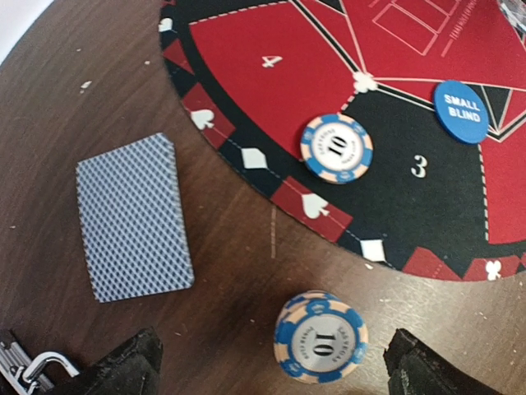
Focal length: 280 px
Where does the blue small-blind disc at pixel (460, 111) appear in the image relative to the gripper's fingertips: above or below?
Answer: above
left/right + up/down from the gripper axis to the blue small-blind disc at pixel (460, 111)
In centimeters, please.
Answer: right 12.9 cm, up 8.3 cm
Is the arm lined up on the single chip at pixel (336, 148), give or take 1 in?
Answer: no
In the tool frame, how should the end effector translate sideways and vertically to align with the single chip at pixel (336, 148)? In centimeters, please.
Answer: right 3.4 cm, up 5.5 cm
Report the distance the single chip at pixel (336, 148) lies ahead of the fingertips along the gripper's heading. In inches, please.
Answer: 3.3 in
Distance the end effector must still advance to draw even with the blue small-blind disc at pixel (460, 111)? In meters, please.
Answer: 0.104 m
